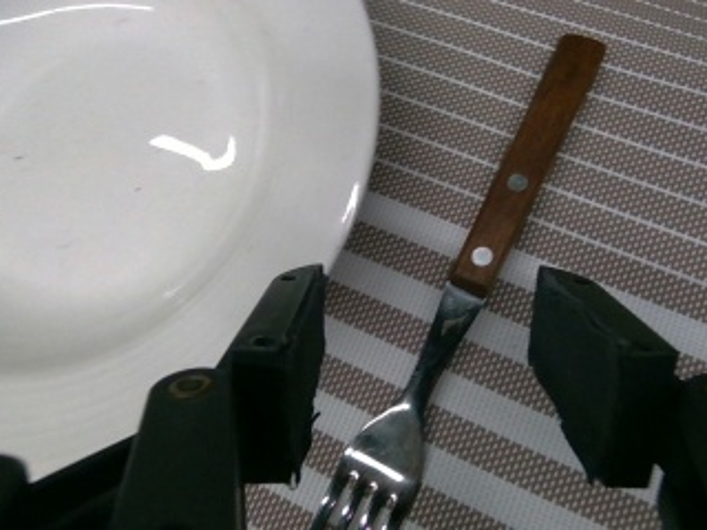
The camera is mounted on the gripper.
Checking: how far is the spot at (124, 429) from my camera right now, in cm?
12.2 centimeters
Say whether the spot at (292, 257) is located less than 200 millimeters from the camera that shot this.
yes
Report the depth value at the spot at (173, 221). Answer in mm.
170 millimeters
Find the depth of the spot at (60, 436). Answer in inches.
5.2 inches
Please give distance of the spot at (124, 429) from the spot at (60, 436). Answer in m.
0.024 meters
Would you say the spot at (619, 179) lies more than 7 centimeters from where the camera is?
yes
